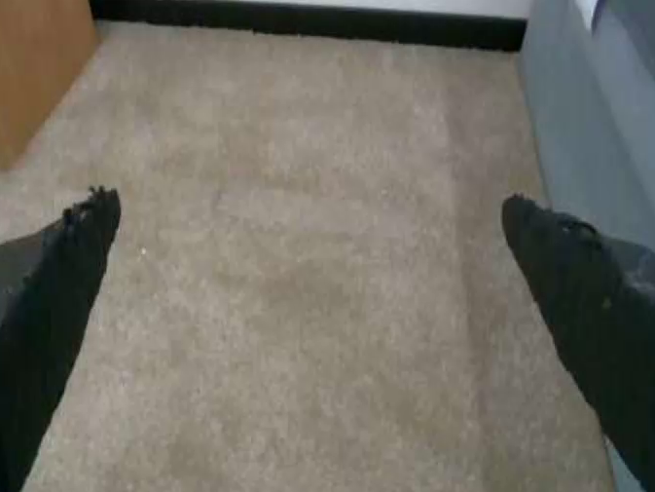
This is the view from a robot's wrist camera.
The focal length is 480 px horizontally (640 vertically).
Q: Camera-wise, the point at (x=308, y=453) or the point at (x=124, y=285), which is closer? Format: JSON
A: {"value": "point at (x=308, y=453)"}
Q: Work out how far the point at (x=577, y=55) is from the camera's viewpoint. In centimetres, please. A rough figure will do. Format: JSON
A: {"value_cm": 57}
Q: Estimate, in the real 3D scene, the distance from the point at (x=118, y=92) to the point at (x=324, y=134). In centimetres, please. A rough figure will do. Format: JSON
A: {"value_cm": 38}
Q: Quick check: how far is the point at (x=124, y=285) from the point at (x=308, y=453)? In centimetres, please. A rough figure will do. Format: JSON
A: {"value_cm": 28}
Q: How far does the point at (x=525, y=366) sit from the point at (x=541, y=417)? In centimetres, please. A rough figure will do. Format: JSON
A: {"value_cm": 4}
